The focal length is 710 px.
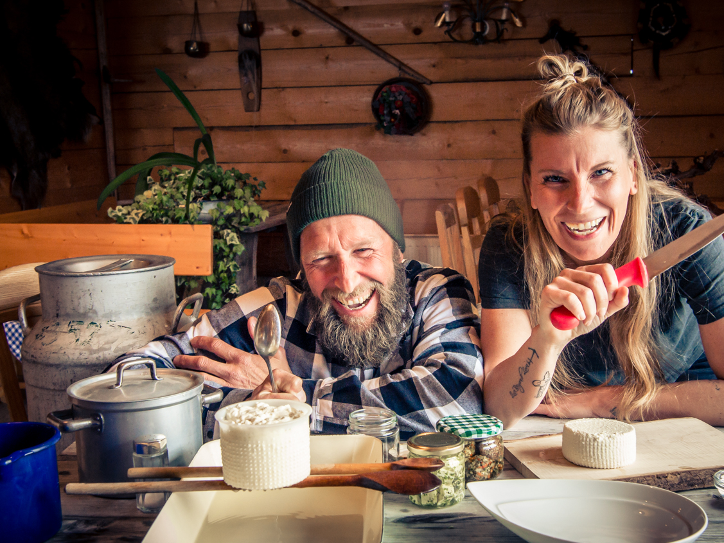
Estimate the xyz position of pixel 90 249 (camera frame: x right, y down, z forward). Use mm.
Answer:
(-1069, -87, 2854)

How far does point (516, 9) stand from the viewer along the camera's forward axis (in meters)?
4.18

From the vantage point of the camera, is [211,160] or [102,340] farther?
[211,160]

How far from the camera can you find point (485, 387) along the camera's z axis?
1.40m

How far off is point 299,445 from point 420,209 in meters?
3.71

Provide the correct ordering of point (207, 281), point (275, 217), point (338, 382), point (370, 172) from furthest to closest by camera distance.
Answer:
point (275, 217) → point (207, 281) → point (370, 172) → point (338, 382)

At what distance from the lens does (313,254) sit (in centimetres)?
158

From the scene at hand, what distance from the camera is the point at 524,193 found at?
5.29 feet

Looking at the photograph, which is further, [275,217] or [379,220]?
[275,217]

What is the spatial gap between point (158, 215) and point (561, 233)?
196 centimetres

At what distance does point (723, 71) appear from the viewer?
399 cm

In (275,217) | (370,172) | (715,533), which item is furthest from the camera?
(275,217)

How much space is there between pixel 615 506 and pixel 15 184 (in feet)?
13.1

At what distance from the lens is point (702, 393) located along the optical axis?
137cm

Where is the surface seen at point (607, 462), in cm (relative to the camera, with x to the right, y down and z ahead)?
(38, 29, 105)

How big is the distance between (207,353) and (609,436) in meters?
0.91

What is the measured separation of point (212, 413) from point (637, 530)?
778mm

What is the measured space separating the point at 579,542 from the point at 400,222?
1.07m

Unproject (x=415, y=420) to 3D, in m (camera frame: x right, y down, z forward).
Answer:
(0.10, 0.28, 1.31)

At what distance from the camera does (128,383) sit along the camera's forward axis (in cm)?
109

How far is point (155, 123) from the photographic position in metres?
4.83

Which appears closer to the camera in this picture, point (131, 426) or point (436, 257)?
point (131, 426)

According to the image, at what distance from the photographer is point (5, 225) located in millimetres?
3078
